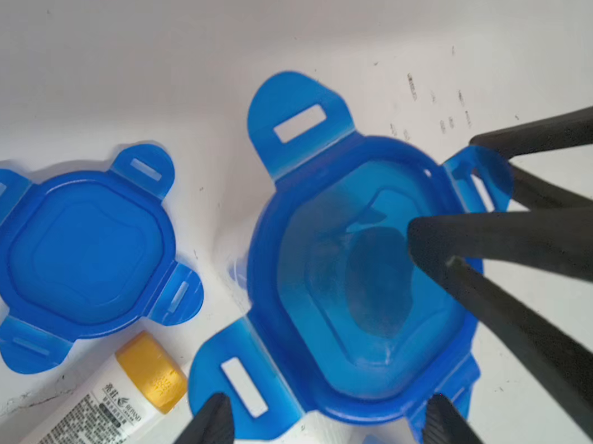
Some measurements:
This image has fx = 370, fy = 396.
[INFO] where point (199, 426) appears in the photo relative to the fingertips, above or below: below
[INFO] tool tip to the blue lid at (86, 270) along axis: 10.7 centimeters
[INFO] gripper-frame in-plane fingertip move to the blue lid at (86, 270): 12.7 centimeters left / 4.4 centimeters down
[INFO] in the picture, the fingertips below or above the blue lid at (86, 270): below
